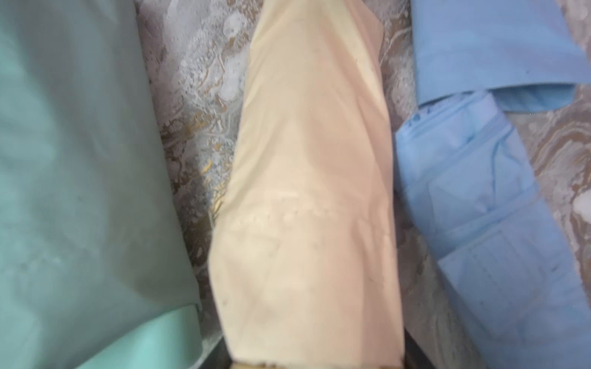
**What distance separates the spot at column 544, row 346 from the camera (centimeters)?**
8.7 centimeters.

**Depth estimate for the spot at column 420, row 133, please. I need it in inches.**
4.1 inches.

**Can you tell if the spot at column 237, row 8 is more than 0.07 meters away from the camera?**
Yes.

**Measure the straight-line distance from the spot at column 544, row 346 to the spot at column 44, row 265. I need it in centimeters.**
17.7 centimeters.

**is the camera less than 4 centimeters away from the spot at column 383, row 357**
No.

